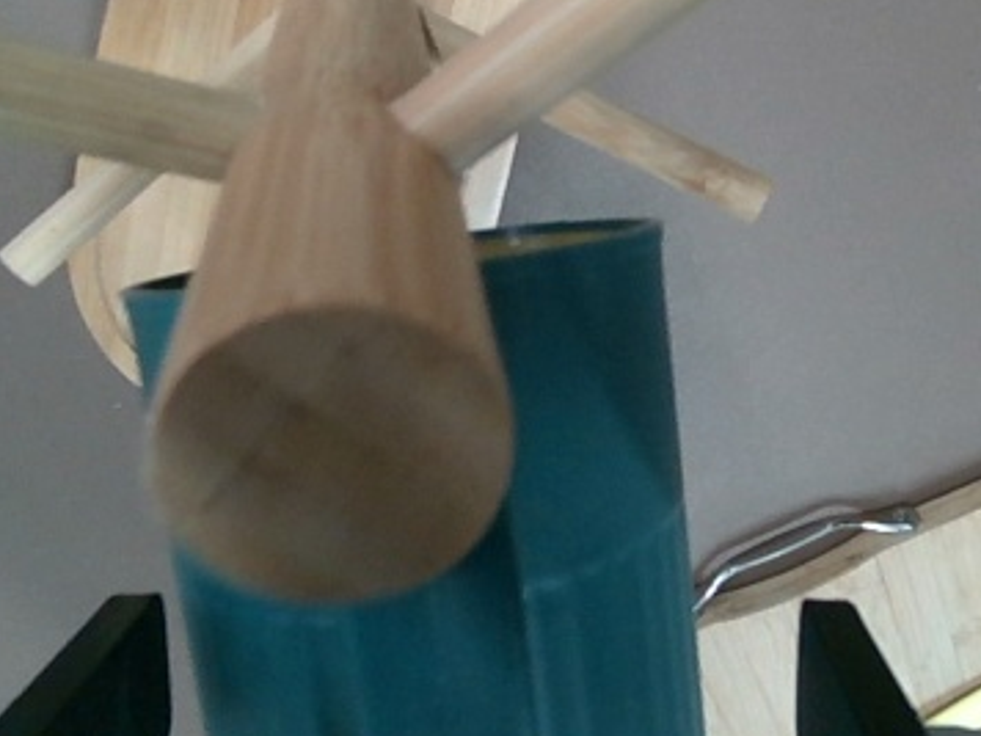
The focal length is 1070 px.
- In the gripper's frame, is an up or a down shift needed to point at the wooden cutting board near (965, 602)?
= down
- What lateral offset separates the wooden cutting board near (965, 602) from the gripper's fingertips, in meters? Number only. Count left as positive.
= -0.197
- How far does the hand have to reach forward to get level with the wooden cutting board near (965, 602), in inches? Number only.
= 12.0
